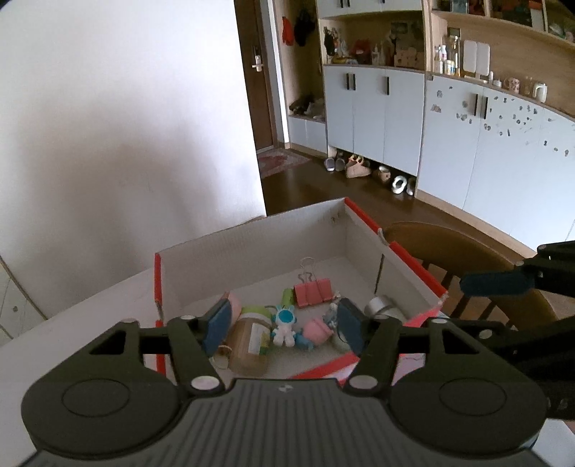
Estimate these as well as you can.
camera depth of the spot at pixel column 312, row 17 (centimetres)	193.9
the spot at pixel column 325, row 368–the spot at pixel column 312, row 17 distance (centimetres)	285.1
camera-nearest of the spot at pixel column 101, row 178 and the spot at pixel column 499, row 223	spot at pixel column 101, row 178
